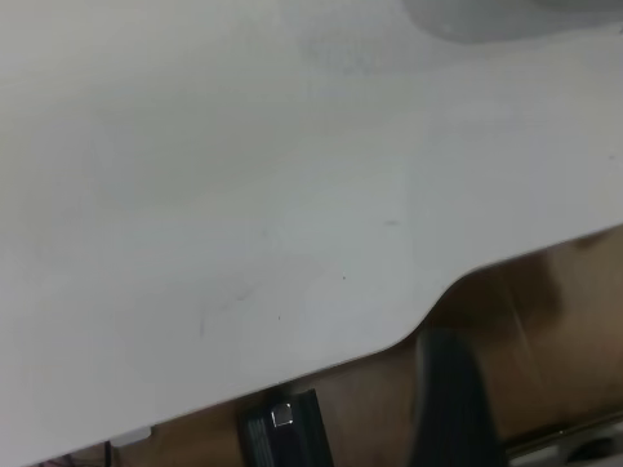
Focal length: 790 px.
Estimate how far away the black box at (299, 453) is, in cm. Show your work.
True size ≈ 12.2 cm
Edges: (246, 466), (329, 446)
Size in the image = sqrt((329 - 246)^2 + (466 - 446)^2) = 85 px
Distance = focal length * true size / size in the image = 790 * 12.2 / 85 = 113.4 cm
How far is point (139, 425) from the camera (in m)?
0.386
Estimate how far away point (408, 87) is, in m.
0.436
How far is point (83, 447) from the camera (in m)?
0.382
